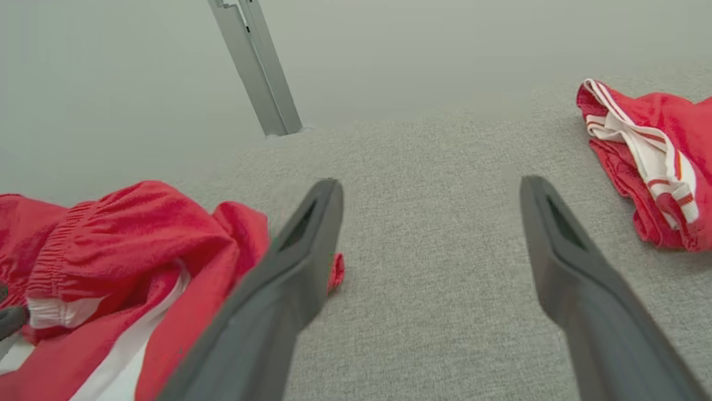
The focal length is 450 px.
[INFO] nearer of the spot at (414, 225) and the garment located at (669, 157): garment located at (669, 157)
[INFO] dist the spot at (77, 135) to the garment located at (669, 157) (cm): 92.4
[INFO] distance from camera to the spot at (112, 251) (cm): 25.1
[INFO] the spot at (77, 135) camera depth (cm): 85.7
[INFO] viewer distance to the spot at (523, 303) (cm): 23.1
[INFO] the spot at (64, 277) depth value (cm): 24.7
